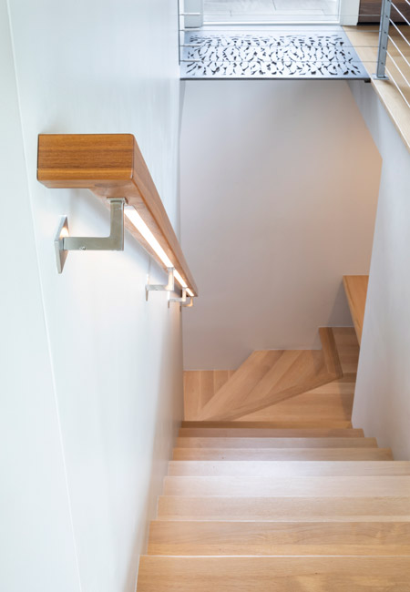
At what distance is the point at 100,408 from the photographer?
4.45ft

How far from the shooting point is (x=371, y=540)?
2363 millimetres

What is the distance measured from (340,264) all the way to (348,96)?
188 centimetres

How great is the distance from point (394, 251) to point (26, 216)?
10.4 feet

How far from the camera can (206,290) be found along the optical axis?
6812 mm

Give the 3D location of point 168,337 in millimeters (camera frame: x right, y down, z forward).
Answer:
(-228, 256, 3654)

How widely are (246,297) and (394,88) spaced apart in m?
3.45

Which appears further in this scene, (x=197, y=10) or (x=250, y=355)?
(x=250, y=355)

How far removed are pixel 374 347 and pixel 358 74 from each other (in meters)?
1.90

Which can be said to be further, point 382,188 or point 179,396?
point 179,396

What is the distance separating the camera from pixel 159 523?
2.43 meters

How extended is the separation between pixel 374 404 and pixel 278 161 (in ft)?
9.16

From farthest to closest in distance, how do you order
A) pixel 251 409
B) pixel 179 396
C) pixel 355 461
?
1. pixel 251 409
2. pixel 179 396
3. pixel 355 461

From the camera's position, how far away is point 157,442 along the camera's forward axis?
8.98 ft

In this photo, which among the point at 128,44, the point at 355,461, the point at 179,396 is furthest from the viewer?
the point at 179,396

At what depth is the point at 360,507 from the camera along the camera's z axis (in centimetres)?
268

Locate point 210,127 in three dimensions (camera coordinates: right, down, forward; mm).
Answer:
(48, -1621, 5668)

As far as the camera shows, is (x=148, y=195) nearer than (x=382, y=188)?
Yes

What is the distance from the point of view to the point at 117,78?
1.62 meters

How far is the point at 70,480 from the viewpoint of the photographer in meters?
1.08

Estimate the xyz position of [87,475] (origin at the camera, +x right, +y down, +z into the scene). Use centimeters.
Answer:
(-24, 37, 123)

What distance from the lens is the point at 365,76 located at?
13.2 ft

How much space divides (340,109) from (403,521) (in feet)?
13.5
